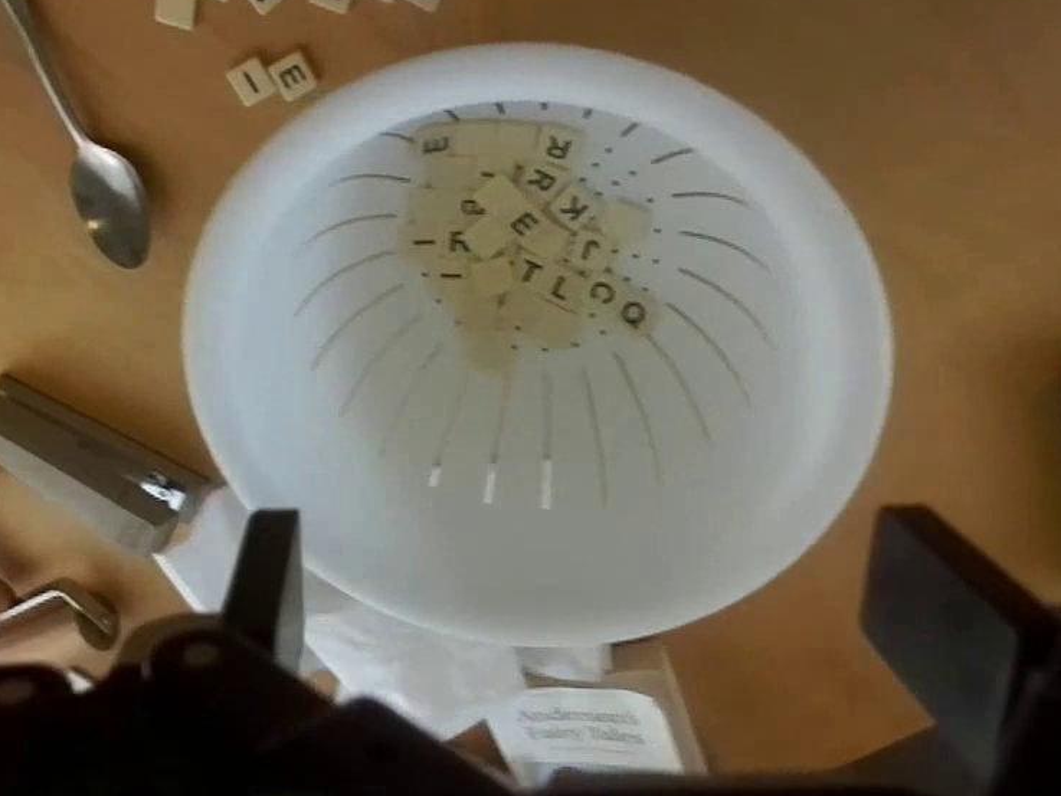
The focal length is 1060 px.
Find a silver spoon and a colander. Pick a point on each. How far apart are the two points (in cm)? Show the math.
Silver spoon: pixel (107, 187), depth ~ 55.1 cm
Colander: pixel (554, 497), depth ~ 51.4 cm
Gap in the image plane ~ 27.8 cm
Depth gap = 55.1 - 51.4 = 3.7 cm
Distance = sqrt(gap in the image plane**2 + depth gap**2) = sqrt(27.8**2 + 3.7**2) = 28.0 cm
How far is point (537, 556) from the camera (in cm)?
49.1
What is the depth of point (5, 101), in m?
0.545
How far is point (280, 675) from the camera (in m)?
0.110
